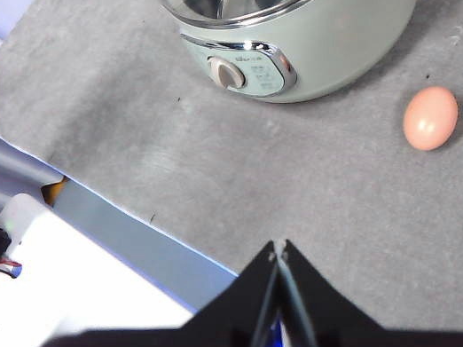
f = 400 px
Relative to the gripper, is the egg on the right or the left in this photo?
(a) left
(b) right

(b)

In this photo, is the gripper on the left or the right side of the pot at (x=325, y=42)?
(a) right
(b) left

(b)

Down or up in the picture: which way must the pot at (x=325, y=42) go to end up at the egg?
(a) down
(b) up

(a)

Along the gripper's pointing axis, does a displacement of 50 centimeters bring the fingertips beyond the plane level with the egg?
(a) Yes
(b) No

(a)

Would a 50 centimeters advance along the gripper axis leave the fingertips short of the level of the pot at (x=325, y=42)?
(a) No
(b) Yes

(a)

